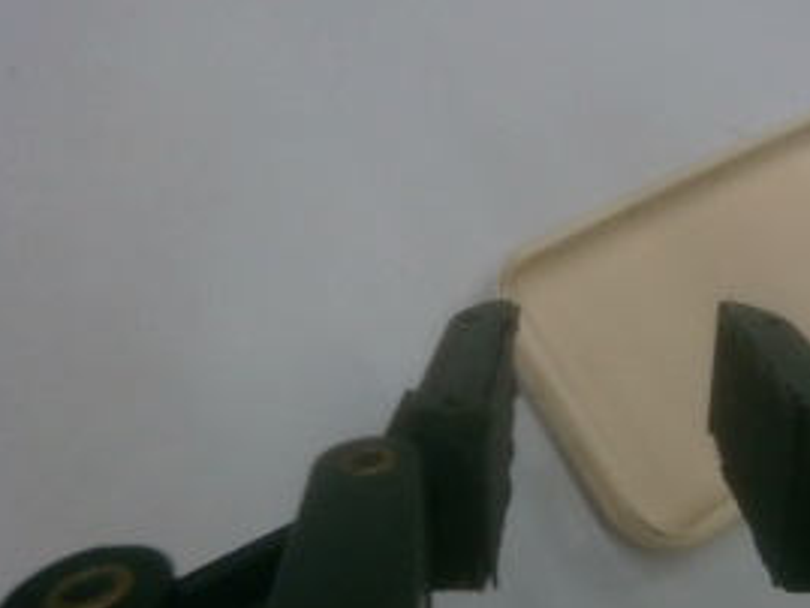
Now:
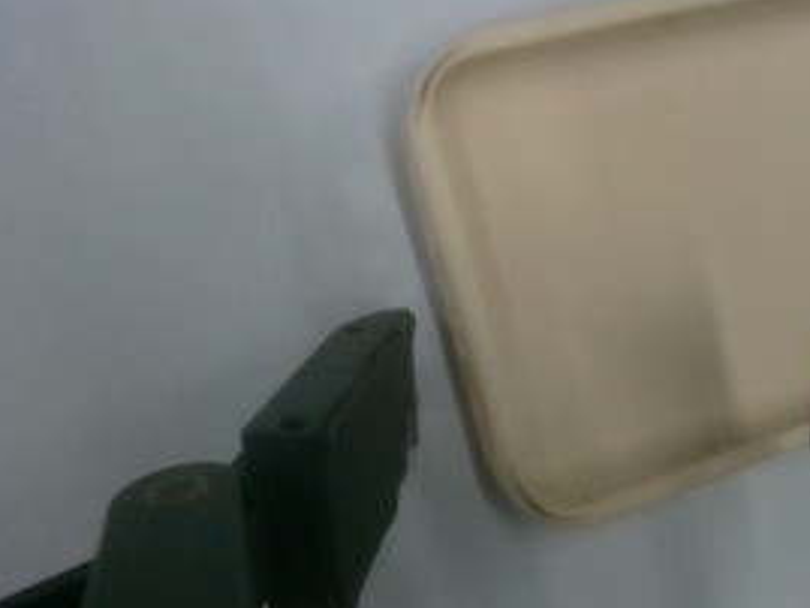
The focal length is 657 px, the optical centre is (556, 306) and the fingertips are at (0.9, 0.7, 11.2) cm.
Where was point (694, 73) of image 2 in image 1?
[659, 238]
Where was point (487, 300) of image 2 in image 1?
[577, 400]
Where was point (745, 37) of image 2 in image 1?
[681, 210]
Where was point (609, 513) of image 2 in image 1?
[716, 529]
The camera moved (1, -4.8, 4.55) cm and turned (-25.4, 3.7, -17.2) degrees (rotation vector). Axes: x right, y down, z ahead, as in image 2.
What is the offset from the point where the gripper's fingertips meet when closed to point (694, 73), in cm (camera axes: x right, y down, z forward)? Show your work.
Same point in image 1: (659, 238)
Lens distortion: small
With the camera's turn undone = (659, 238) rotated by (25.4, -3.7, 17.2) degrees = (694, -51)
Shift in y = -51 − 73 = -124 px
Pixels from centre = -51 − 306 = -357 px
Depth = (focal length × move down − pixels from centre × move ahead) / shift = (657 × (-4.8) − (-357) × 4.55) / (-124) = (-3153.6 − (-1624.35)) / (-124) = -1529.25 / (-124) = 12.3 cm
Right of the camera = (x − centre x) × depth / focal length = (694 − 556) × 12.3 / 657 = 2.6 cm
Down from the camera = (y − centre y) × depth / focal length = (73 − 306) × 12.3 / 657 = -4.4 cm
Offset = (right, down, depth) − fingertips = (2.6, -4.4, 12.3) − (0.9, 0.7, 11.2) = (1.7, -5.1, 1.1) cm
Would the fingertips close on that exact spot? no
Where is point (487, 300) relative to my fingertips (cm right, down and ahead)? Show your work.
Same point in image 1: (577, 400)
Lens distortion: small
With the camera's turn undone = (577, 400) rotated by (25.4, -3.7, 17.2) degrees = (550, 102)
Shift in y = 102 − 300 = -198 px
Pixels from centre = 102 − 306 = -204 px
Depth = (focal length × move down − pixels from centre × move ahead) / shift = (657 × (-4.8) − (-204) × 4.55) / (-198) = (-3153.6 − (-928.2)) / (-198) = -2225.4 / (-198) = 11.2 cm
Right of the camera = (x − centre x) × depth / focal length = (487 − 556) × 11.2 / 657 = -1.2 cm
Down from the camera = (y − centre y) × depth / focal length = (300 − 306) × 11.2 / 657 = -0.1 cm
Offset = (right, down, depth) − fingertips = (-1.2, -0.1, 11.2) − (0.9, 0.7, 11.2) = (-2.1, -0.8, 0.0) cm
Would the fingertips close on that exact spot? maybe
